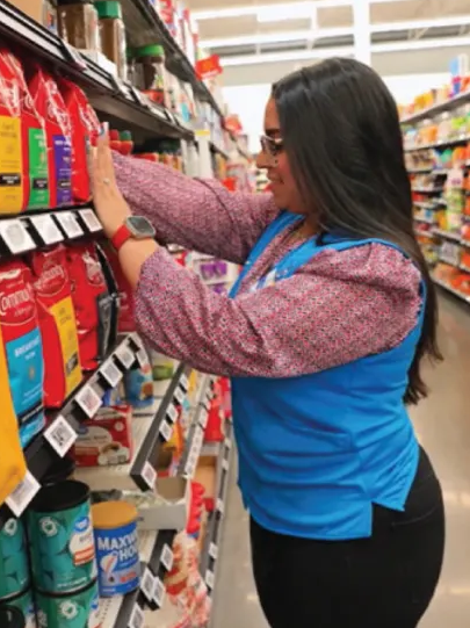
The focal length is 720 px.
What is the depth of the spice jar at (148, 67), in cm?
257.0
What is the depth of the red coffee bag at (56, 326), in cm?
122.1
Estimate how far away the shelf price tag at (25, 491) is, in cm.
101.5
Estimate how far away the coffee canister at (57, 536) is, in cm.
139.1
